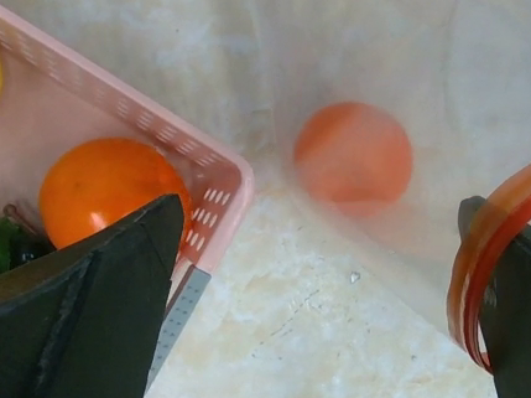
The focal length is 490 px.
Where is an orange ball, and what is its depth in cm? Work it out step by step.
Position in the image: (107, 177)
Edges: (40, 196), (184, 183)
Apparent span = √((184 − 40)² + (196 − 183)²) = 145 px
True span ≈ 7.7 cm
Distance = focal length × true span / apparent span = 490 × 7.7 / 145 = 26.0 cm
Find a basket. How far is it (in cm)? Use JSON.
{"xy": [62, 102], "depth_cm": 31.3}
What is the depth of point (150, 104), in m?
0.257
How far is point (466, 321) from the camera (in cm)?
12.3
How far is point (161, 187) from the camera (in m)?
0.274
